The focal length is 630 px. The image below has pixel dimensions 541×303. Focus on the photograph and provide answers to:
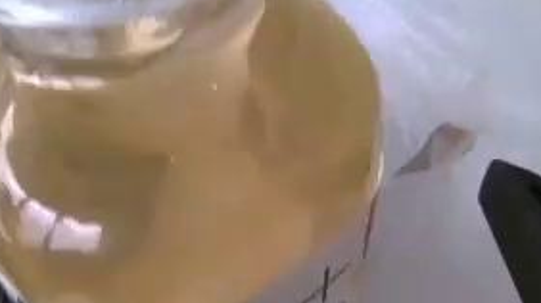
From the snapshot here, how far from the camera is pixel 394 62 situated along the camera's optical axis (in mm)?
211

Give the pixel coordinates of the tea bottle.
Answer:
[169,259]

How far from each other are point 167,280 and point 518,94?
145 mm

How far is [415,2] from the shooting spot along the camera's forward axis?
0.202 m

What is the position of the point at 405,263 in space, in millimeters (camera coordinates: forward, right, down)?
(193, 40, 34)

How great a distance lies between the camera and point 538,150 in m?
0.182

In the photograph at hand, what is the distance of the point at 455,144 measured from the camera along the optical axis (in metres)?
0.204

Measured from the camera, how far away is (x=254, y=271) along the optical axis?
7.3 cm

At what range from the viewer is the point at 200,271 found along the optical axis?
0.071 metres

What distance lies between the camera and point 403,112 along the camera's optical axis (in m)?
0.212

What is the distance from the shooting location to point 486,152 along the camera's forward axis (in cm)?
19.6

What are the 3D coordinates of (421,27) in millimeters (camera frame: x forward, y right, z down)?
(203, 44, -37)
